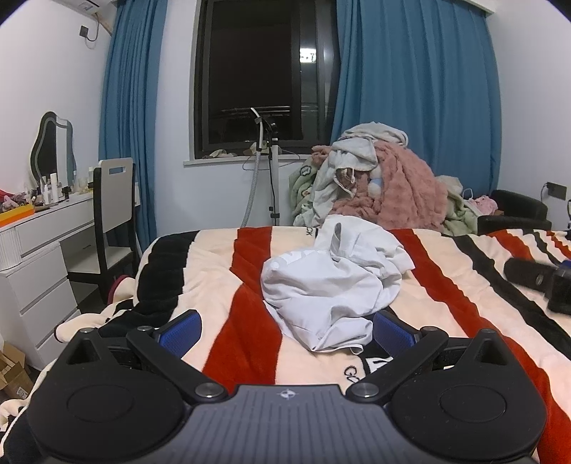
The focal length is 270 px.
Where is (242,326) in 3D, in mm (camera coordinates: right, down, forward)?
(-61, 102, 347)

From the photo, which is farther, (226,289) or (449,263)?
(449,263)

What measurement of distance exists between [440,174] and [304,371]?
74.82 inches

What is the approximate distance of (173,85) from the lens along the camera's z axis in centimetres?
154.6

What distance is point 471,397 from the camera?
0.047m

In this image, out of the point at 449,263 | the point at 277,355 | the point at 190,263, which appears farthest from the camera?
the point at 449,263

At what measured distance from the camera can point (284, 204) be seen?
5.593 ft

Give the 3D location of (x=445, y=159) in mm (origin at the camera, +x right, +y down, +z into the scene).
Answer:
(1158, -667, 1633)

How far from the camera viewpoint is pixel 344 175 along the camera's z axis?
1.253 m

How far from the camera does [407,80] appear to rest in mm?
1458

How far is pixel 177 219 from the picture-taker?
1.846 meters

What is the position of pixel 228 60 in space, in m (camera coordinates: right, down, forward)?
(-0.441, -1.409, 1.581)

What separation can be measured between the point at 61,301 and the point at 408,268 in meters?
1.346

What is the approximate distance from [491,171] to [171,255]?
91.42 inches

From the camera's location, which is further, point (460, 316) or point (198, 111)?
point (198, 111)

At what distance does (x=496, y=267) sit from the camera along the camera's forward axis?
0.550 meters

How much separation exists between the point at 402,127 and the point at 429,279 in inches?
58.53

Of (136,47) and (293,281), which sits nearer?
(293,281)

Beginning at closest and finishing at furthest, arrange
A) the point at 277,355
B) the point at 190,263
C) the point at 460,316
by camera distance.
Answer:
the point at 277,355
the point at 460,316
the point at 190,263

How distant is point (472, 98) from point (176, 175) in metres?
2.352

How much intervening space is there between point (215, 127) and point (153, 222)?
84.1 centimetres

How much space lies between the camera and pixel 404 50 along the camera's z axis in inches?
53.84

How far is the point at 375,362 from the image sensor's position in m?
0.291
